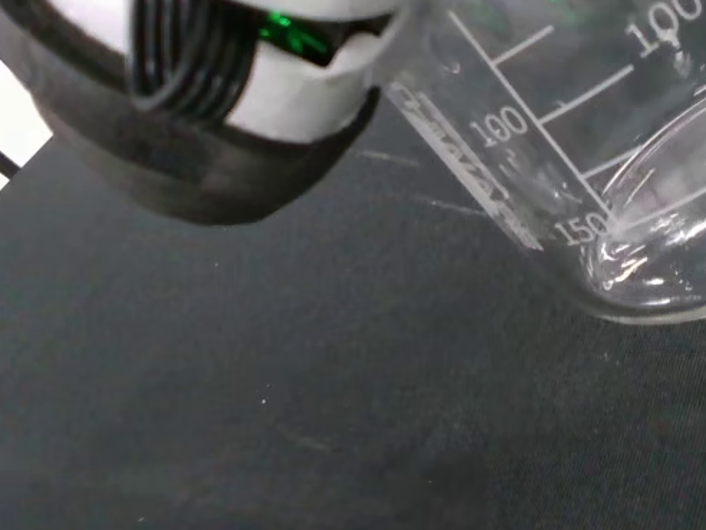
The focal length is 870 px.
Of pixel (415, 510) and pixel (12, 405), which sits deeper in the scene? It's pixel (12, 405).
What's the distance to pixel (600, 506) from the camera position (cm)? Estimated at 16.2 cm.
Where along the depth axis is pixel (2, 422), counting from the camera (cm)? It's 35.2 cm away.
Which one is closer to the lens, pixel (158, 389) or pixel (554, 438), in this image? Pixel (554, 438) is in front.
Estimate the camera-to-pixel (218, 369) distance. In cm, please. Estimated at 28.1 cm.
